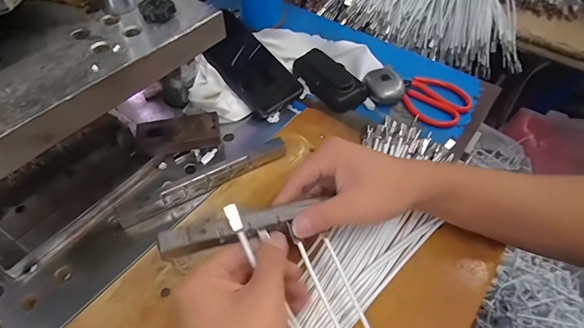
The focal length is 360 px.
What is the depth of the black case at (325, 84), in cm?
47.6
